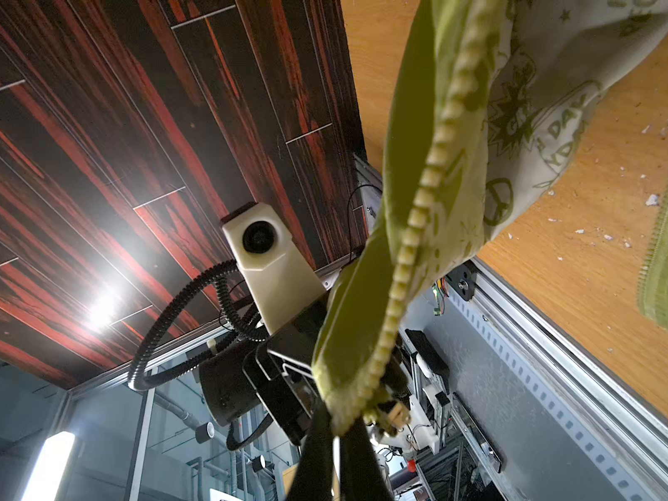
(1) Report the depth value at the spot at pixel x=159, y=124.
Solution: 0.512 metres
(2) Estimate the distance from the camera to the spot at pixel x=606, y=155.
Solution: 0.185 metres
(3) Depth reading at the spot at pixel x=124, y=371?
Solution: 0.776 metres
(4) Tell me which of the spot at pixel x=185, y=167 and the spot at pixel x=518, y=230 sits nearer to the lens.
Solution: the spot at pixel x=518, y=230
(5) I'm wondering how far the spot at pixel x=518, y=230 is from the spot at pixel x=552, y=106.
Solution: 0.142 metres
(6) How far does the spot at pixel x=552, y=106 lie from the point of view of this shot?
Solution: 0.170 metres
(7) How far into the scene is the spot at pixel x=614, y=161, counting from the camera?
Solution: 0.182 metres
